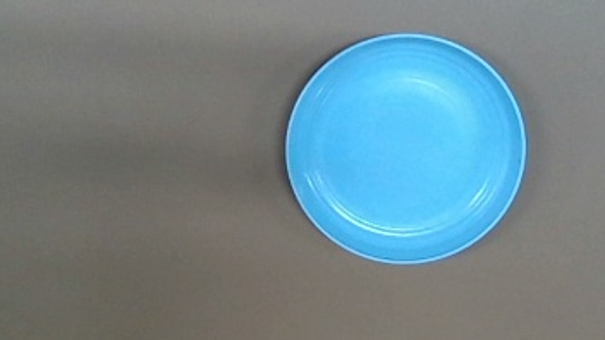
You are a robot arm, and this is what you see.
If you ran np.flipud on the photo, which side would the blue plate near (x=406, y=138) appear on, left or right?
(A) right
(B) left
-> A
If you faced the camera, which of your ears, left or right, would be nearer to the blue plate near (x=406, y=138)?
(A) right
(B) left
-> B
